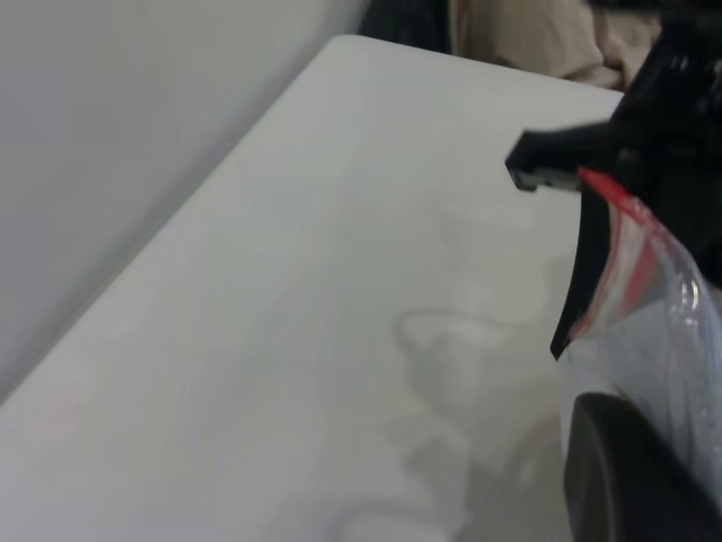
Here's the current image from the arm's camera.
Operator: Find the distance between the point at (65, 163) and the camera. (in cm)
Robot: 41.3
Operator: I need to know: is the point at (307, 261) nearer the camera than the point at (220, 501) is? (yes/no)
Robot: No.
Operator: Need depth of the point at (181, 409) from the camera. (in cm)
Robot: 34.1
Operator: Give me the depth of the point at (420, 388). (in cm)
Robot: 36.8
